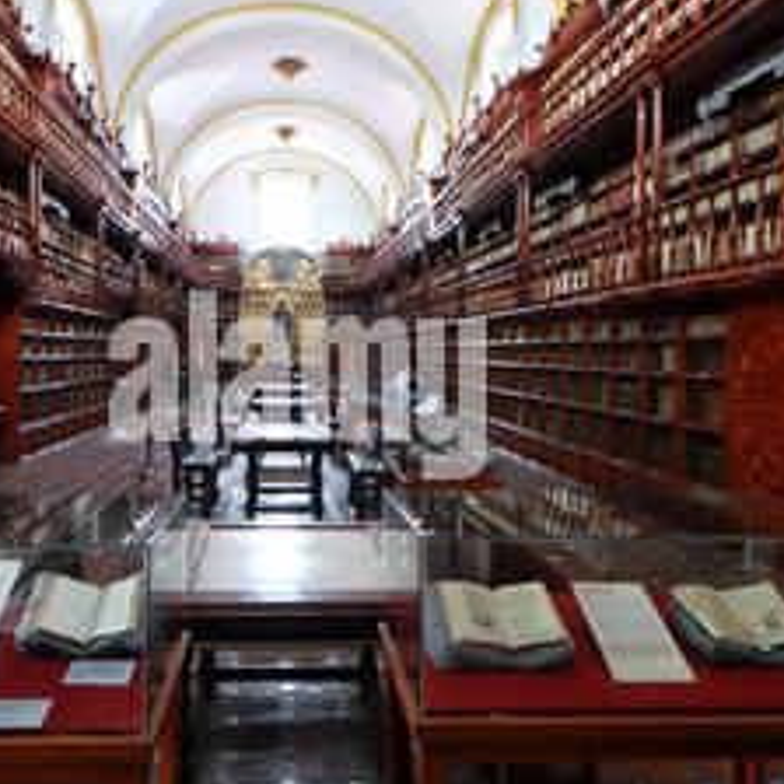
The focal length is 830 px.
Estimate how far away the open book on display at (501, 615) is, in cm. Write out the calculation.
Edge pixels: (442, 619), (562, 620)
True span ~ 25.2 cm
Apparent span = sqrt((562 - 442)**2 + (620 - 619)**2) = 120 px
Depth = focal length * true span / apparent span = 830 * 25.2 / 120 = 174.3 cm
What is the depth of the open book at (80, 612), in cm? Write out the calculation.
Edge pixels: (21, 612), (142, 612)
True span ~ 25.6 cm
Apparent span = 142 - 21 = 121 px
Depth = focal length * true span / apparent span = 830 * 25.6 / 121 = 175.6 cm
